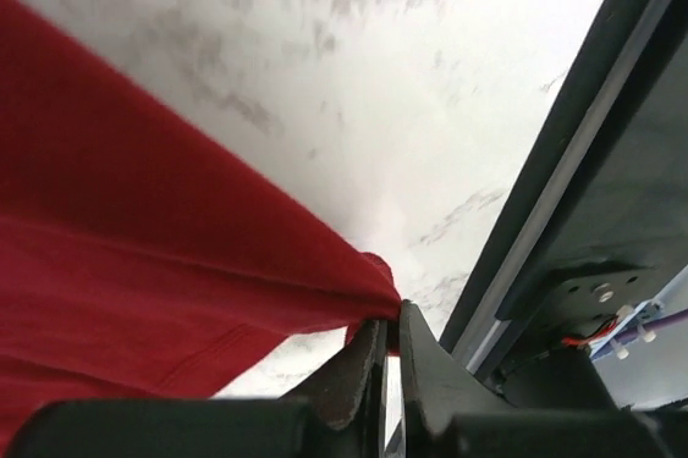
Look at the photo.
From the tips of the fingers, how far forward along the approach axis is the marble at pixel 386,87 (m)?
0.046 m
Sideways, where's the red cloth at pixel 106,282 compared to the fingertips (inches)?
3.2 in to the left
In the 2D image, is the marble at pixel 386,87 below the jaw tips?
no
